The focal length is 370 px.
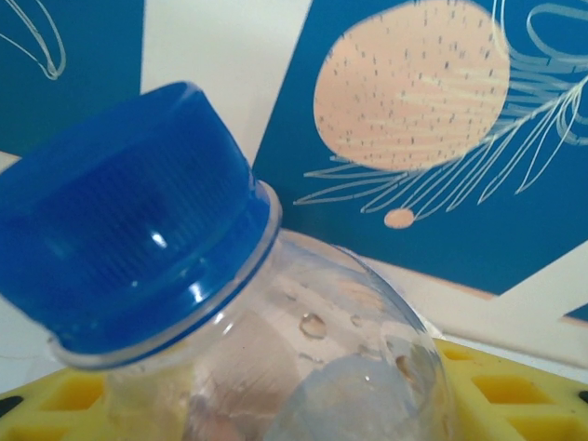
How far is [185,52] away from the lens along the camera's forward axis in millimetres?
316

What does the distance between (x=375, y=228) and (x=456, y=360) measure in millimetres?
394

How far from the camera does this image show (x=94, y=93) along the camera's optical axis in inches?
13.88

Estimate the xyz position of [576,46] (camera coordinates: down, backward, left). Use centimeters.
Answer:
(-13.8, -28.6, -22.3)

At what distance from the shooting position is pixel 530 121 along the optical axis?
0.34 m

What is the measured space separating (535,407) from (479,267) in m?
0.50

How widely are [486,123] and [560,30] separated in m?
0.09

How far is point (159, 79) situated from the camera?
0.34 meters

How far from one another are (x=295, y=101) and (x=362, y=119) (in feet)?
0.22

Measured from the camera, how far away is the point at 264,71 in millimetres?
323

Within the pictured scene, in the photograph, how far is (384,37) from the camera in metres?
0.29

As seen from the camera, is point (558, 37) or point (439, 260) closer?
point (558, 37)

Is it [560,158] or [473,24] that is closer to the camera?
[473,24]

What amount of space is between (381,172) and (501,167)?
4.84 inches

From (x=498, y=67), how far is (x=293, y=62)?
0.17 m

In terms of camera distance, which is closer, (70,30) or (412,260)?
(70,30)

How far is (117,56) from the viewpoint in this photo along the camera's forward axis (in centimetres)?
32.3

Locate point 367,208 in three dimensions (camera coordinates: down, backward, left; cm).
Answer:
(-1.4, -44.0, -8.8)

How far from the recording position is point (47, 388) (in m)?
0.07

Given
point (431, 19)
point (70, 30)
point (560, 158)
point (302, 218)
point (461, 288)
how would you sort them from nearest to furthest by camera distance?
point (431, 19) < point (70, 30) < point (560, 158) < point (302, 218) < point (461, 288)

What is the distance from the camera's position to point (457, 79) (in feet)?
1.03

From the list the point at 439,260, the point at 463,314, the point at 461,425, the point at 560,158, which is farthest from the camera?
the point at 463,314

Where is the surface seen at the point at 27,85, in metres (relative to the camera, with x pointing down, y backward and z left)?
(-0.132, -0.352, 0.259)
